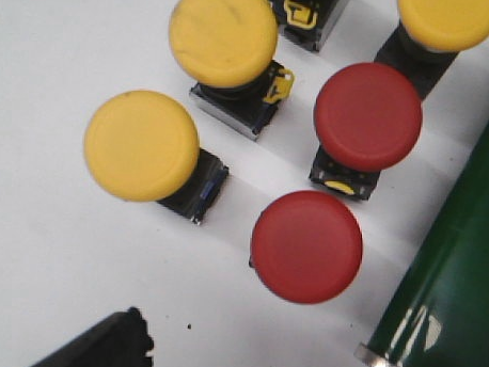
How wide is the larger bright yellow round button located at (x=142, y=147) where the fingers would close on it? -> Something like 3.7cm.
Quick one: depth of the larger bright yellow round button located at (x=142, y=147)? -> 17.6cm from the camera.
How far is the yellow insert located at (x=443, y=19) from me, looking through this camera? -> The yellow insert located at (x=443, y=19) sits about 18.7cm away.
